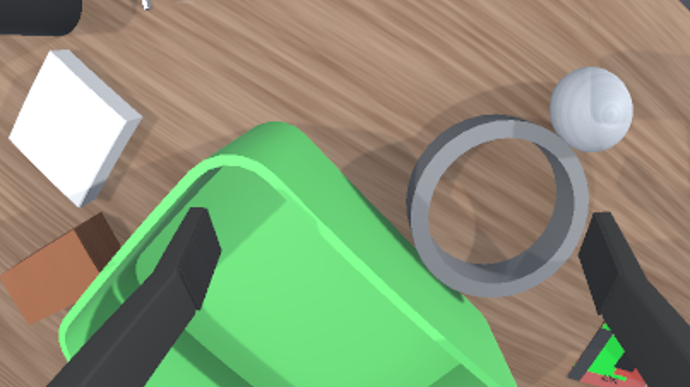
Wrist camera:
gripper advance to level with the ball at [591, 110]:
85 millimeters
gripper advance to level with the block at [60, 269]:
37 millimeters
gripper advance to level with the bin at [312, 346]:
51 millimeters
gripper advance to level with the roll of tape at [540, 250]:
78 millimeters
